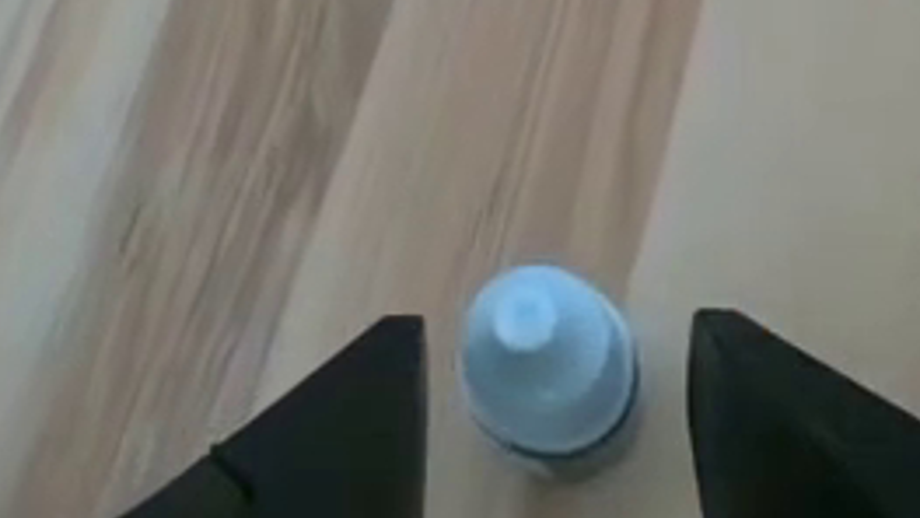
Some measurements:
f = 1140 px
From this photo, how wide is the white cap in cm? Return JSON. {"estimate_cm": 1.9}
Tell me the distance between the camera and the white cap. (Unit: cm) Return JSON. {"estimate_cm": 11.9}
